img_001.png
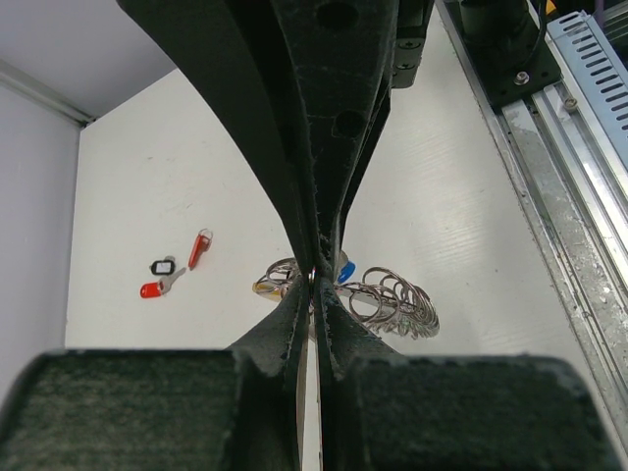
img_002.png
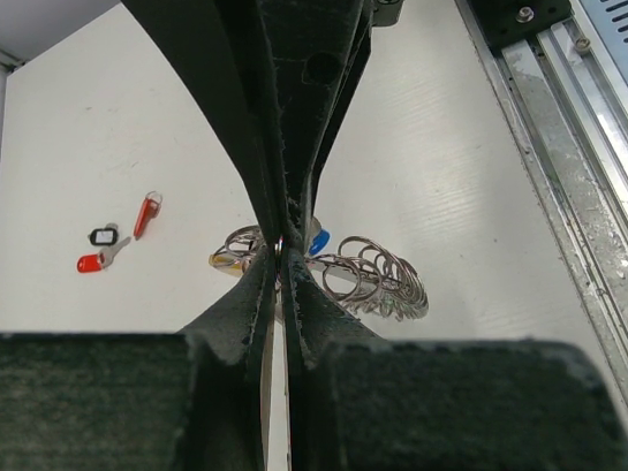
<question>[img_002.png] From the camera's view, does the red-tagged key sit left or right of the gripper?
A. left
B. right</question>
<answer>A</answer>
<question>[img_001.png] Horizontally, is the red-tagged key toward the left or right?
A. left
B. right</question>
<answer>A</answer>
